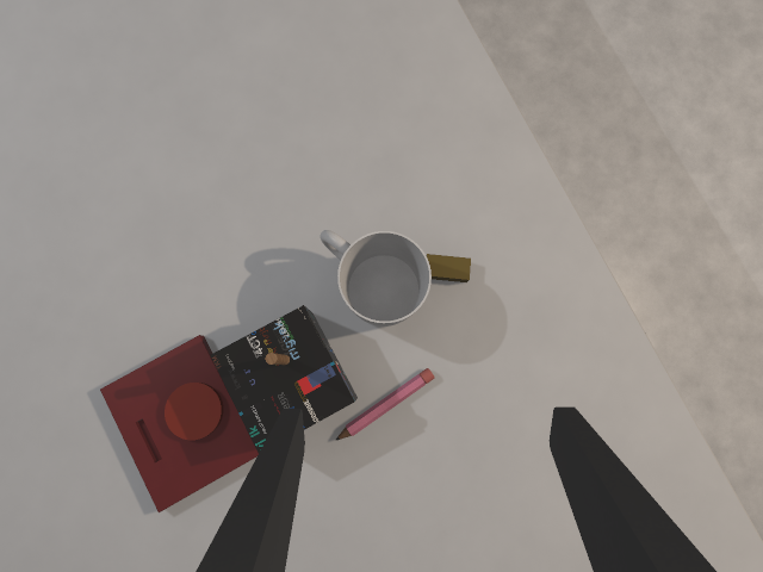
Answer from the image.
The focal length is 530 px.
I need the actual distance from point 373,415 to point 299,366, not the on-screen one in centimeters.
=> Approximately 8.5 centimeters.
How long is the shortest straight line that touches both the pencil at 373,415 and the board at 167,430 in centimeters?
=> Approximately 6.2 centimeters.
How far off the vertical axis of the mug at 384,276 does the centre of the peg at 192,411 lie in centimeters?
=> Approximately 18.7 centimeters.
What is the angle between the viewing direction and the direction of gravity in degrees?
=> Approximately 9 degrees.
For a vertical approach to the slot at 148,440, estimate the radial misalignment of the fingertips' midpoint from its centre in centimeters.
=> Approximately 20.5 centimeters.
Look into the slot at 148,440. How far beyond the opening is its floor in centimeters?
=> Approximately 0.5 centimeters.
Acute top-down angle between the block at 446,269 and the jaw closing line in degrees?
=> Approximately 6 degrees.
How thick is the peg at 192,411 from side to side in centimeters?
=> Approximately 4.6 centimeters.
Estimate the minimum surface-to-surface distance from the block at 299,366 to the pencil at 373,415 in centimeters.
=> Approximately 1.3 centimeters.
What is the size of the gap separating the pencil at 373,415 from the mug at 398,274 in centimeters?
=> Approximately 4.5 centimeters.
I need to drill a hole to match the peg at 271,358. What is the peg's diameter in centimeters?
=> Approximately 0.8 centimeters.
